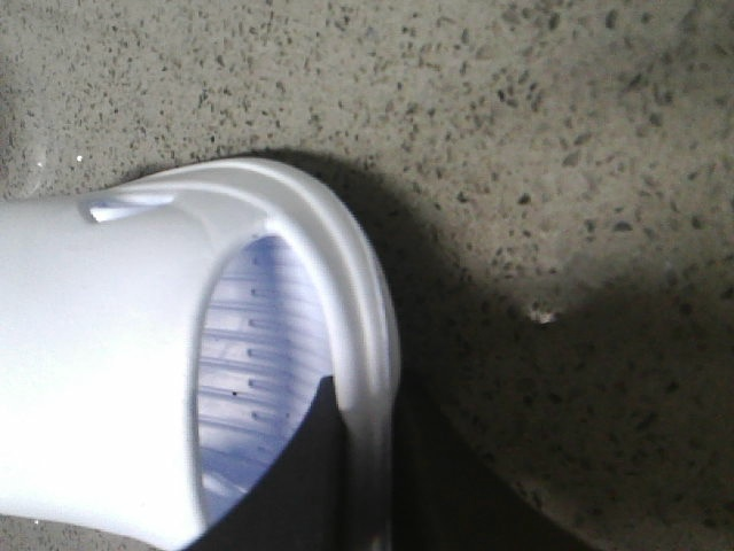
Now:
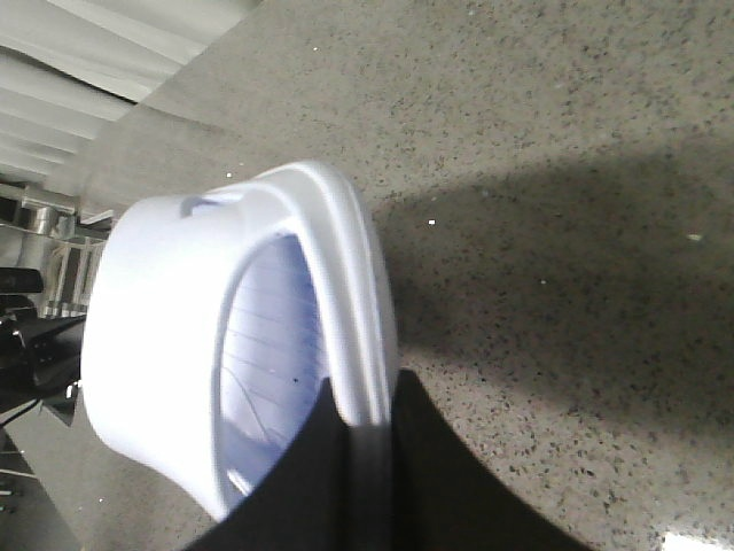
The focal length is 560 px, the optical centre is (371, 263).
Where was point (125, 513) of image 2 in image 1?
out of view
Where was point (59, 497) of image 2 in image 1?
out of view
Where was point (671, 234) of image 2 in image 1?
out of view
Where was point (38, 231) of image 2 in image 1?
out of view
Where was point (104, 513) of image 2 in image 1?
out of view
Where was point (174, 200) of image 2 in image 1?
moved
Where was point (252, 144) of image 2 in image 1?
out of view
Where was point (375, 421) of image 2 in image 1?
moved
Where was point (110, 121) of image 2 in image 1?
out of view
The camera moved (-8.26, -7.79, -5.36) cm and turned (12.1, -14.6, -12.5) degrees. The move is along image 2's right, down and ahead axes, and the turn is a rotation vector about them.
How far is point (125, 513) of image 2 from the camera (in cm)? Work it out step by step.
In image 1: out of view, so can't triangulate
Estimated depth ≈ 60.4 cm
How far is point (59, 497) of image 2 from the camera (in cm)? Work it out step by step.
In image 1: out of view, so can't triangulate
Estimated depth ≈ 81.1 cm
